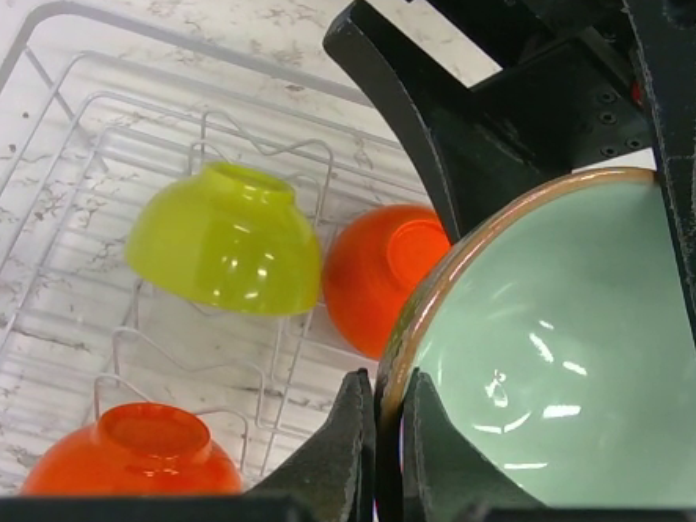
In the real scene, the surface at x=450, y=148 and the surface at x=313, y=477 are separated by 137 mm, point to point.
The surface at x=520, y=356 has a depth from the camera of 168 mm.
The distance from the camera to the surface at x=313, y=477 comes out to 83 mm.
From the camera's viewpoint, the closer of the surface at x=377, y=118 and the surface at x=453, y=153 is the surface at x=453, y=153.
